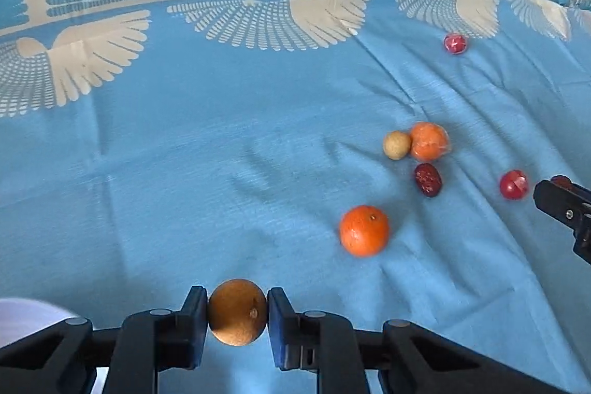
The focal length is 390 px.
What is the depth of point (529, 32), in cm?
50.0
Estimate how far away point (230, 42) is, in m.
0.410
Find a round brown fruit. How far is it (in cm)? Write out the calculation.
Position in the image: (237, 306)
Opposite edges: (237, 279), (237, 345)
Size in pixels = 345 − 279 = 66 px
True size ≈ 2.4 cm
Distance from the camera = focal length × true size ÷ size in pixels = 390 × 2.4 ÷ 66 = 14.2 cm
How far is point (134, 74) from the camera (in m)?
0.377
